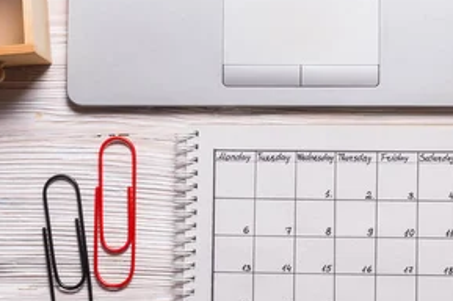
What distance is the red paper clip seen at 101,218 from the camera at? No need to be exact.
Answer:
Roughly 84 cm.
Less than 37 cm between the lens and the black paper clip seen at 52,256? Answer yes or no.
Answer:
No.
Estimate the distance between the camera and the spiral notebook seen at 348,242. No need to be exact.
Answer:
83 cm, roughly.
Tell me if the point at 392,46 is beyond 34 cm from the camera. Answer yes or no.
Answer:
Yes.
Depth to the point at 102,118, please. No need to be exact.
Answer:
The point at 102,118 sits about 84 cm away.
